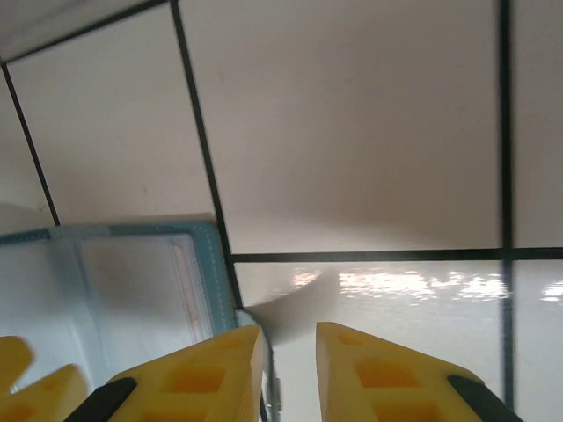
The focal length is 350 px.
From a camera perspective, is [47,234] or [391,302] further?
[47,234]

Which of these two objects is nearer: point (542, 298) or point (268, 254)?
point (542, 298)

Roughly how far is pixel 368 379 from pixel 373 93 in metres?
0.08

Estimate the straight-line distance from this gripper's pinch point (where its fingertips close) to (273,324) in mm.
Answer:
55

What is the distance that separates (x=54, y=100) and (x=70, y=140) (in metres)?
0.02

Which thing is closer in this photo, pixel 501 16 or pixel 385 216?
pixel 501 16

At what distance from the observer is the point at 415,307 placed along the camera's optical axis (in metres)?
0.12

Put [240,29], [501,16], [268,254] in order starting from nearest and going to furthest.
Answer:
[501,16], [240,29], [268,254]

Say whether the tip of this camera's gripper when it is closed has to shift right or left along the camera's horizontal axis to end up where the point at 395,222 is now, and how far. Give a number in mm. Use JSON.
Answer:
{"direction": "right", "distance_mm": 36}

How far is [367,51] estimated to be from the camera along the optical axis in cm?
10.4

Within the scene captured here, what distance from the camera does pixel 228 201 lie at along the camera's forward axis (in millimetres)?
137

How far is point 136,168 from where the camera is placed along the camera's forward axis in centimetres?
14.9

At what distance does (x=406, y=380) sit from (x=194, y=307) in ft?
0.35

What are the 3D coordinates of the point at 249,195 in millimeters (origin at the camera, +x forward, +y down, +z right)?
(133, -7, -12)

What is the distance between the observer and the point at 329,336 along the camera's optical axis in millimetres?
80

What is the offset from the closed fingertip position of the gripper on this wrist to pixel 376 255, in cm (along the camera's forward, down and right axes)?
(2.8, -2.0, 3.1)

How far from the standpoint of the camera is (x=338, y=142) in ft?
0.38

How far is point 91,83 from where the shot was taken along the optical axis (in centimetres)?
14.5

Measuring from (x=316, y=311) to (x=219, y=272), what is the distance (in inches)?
1.69

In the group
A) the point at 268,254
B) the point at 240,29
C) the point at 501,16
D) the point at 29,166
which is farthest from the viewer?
the point at 29,166

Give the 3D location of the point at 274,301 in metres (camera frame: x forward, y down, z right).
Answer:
(0.143, 0.036, -0.003)

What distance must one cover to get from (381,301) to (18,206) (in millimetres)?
193

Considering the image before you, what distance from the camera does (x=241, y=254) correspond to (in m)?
0.14

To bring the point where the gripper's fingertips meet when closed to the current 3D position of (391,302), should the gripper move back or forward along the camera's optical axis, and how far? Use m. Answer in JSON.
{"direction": "forward", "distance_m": 0.031}

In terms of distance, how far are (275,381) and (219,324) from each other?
0.04 m

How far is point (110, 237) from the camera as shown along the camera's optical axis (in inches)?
6.43

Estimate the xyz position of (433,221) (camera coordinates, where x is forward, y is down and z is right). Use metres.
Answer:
(0.111, 0.002, 0.049)
